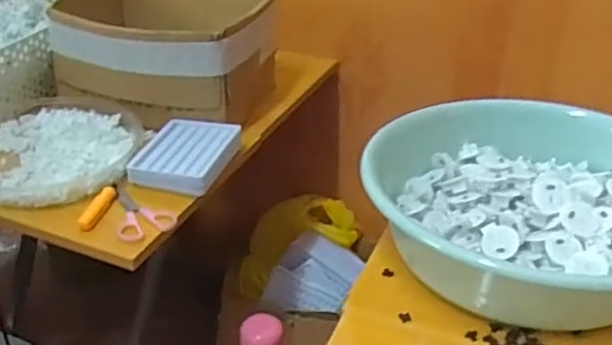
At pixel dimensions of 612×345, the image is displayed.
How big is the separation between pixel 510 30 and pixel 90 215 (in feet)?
2.15

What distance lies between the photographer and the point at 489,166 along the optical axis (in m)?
0.68

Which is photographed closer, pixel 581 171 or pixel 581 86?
pixel 581 171

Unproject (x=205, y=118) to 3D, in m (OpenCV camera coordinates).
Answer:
(-0.129, -0.068, 0.837)

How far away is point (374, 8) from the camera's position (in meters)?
1.07

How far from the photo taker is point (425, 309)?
1.929 feet

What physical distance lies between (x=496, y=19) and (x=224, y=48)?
42.6 cm

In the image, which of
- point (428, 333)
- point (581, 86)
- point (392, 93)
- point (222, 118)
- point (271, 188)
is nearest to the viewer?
point (428, 333)

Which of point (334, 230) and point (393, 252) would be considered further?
point (334, 230)

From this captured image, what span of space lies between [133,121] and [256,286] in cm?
43.2

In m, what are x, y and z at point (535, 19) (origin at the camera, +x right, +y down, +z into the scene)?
(0.316, -0.212, 0.978)

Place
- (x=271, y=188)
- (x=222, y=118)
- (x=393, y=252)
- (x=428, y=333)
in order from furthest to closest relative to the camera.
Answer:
(x=271, y=188) → (x=222, y=118) → (x=393, y=252) → (x=428, y=333)

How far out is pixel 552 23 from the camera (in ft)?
3.19

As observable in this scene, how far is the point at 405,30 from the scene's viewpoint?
106.3 centimetres

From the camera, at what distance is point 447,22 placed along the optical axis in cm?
102.9

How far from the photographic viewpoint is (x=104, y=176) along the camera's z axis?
741mm

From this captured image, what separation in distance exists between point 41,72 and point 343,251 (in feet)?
1.82

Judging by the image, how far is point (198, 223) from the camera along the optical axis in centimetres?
119.5

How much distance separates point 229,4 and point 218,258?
0.46 m

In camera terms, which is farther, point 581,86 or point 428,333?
point 581,86

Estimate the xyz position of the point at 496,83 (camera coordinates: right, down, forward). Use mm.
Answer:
(279, -131, 1028)

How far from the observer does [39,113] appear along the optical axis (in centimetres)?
85.4

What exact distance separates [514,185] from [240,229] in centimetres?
69.2
